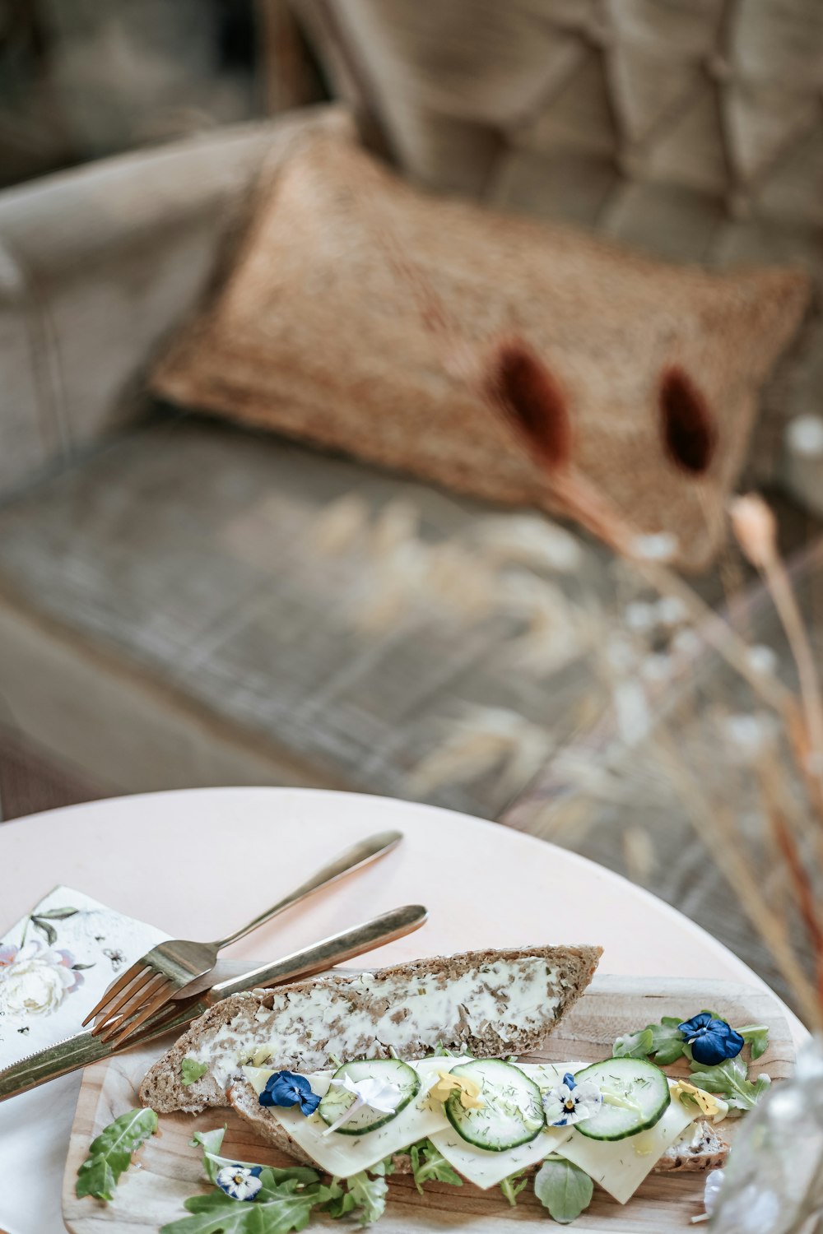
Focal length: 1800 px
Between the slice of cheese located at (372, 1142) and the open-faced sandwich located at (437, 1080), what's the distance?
0.04 m

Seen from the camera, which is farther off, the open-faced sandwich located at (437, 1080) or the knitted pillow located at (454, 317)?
the knitted pillow

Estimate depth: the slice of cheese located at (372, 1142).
0.80 m

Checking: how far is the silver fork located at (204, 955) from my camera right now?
0.90 m

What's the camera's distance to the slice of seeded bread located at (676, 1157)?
0.81 m

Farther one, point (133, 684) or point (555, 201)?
point (555, 201)

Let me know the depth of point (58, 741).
1.53 m

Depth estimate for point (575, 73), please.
1.56 m

